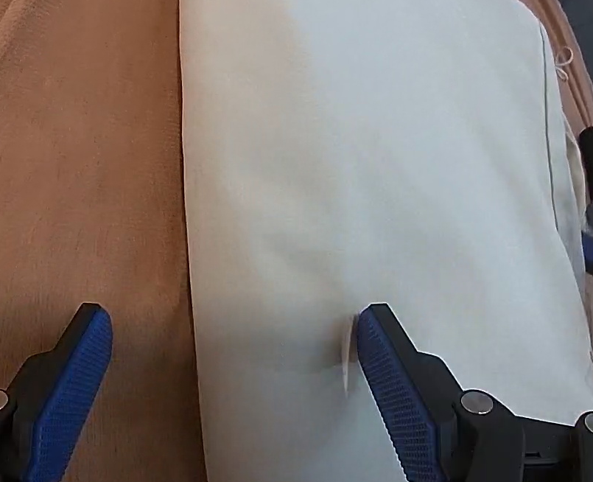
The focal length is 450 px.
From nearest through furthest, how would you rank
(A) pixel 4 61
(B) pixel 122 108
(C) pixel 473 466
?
(C) pixel 473 466 → (A) pixel 4 61 → (B) pixel 122 108

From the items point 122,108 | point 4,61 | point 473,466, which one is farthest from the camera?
point 122,108

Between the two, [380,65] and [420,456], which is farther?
[380,65]

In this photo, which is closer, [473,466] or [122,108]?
[473,466]

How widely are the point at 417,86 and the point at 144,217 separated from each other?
0.109 meters

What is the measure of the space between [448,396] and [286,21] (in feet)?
0.357

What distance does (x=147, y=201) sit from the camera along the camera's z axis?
0.126 m

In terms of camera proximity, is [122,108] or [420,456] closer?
[420,456]

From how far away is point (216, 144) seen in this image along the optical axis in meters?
0.119

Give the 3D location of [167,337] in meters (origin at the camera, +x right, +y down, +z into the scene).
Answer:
(-0.036, 0.028, 0.123)

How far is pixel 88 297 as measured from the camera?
0.361ft

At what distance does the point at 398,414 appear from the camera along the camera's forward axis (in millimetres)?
89

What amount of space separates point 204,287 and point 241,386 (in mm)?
28

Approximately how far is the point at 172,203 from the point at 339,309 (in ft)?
0.189

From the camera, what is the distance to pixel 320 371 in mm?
116

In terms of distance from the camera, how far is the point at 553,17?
1.771 ft

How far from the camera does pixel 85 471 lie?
0.327 feet

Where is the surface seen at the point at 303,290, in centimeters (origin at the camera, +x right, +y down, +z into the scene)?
(0.2, 1.3, 11.8)

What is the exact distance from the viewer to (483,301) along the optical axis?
0.165m

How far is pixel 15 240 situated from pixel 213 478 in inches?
3.36

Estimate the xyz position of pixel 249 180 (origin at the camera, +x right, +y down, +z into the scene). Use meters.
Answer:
(-0.012, -0.016, 0.118)

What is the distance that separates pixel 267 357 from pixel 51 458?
61 millimetres

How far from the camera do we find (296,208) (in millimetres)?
120
